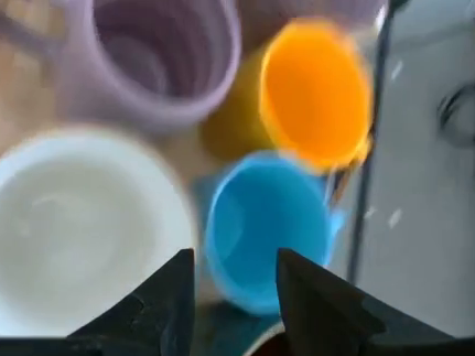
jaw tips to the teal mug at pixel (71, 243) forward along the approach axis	0.13 meters.
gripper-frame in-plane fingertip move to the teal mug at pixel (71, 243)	Left 0.11 meters / down 0.06 meters.
